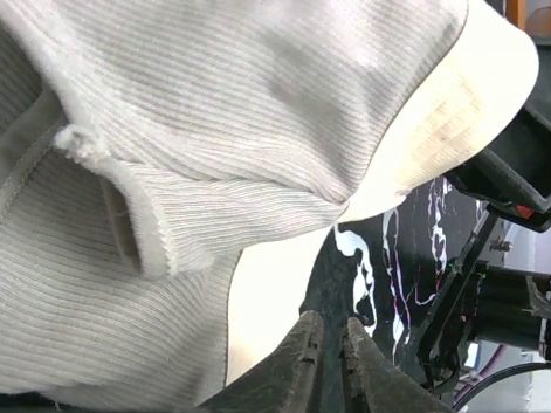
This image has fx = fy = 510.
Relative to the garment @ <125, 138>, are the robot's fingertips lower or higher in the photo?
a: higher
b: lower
b
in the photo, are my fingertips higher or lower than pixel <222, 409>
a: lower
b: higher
b
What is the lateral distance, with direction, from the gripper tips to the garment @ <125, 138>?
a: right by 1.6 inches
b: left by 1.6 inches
b
